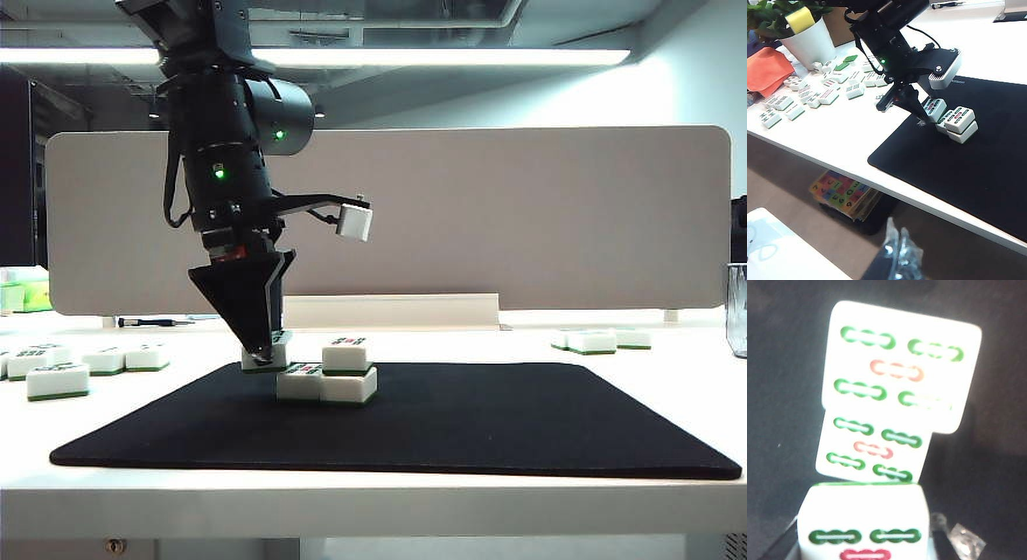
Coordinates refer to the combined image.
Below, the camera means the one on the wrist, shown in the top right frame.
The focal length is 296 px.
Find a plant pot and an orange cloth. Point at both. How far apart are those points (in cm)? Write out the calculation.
Plant pot: at (815, 41), depth ~ 92.8 cm
Orange cloth: at (762, 68), depth ~ 93.9 cm
Gap in the image plane ~ 18.9 cm
Depth gap = 93.9 - 92.8 = 1.1 cm
Distance = sqrt(gap in the image plane**2 + depth gap**2) = sqrt(18.9**2 + 1.1**2) = 18.9 cm
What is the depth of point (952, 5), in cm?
103.4
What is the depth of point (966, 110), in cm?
50.8
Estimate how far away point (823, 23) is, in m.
0.944
